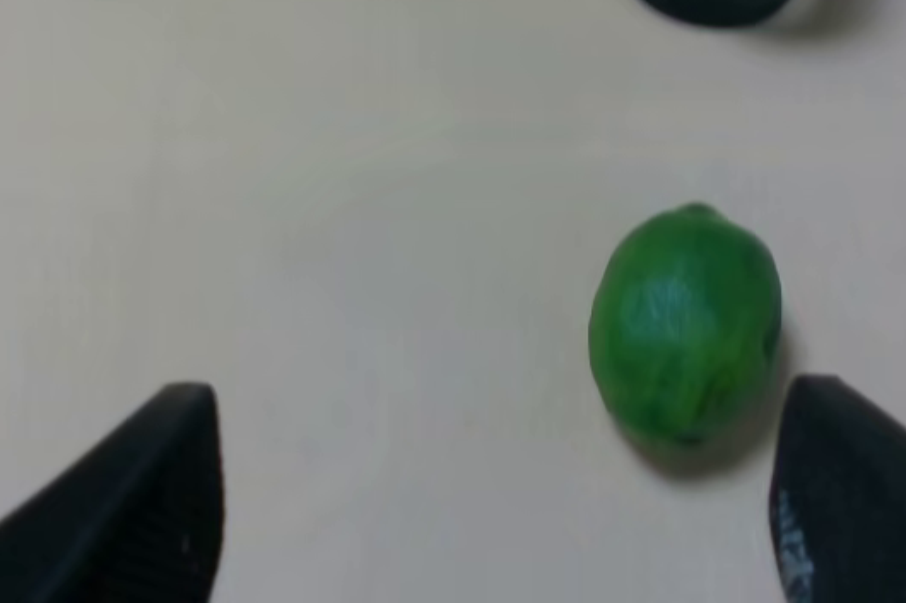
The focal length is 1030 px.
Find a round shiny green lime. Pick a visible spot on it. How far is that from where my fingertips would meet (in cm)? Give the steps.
Where the fingertips would meet: at (492, 451), depth ≈ 12.4 cm
Round shiny green lime: at (686, 327), depth ≈ 31.6 cm
Ahead = object depth - fingertip depth = 31.6 - 12.4 = 19.2 cm
Right of the fingertips ≈ 6.4 cm
Down from the fingertips ≈ 0.9 cm
Total distance = √(ahead² + right² + down²) = √(19.2² + 6.4² + 0.9²) = 20.3 cm
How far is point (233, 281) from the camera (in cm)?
38.7
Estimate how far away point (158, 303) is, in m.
0.381
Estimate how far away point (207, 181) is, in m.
0.412
